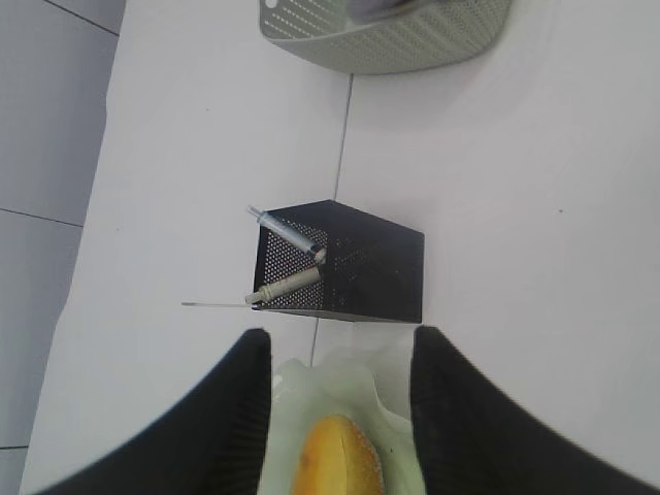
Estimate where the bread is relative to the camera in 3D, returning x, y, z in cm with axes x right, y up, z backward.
[0.4, -15.7, -34.0]
